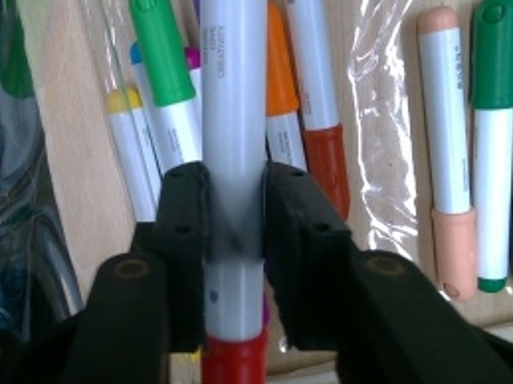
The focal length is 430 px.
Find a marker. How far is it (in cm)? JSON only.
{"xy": [452, 212], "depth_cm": 19.4}
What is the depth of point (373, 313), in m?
0.062
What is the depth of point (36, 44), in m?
0.189
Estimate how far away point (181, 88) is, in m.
0.172
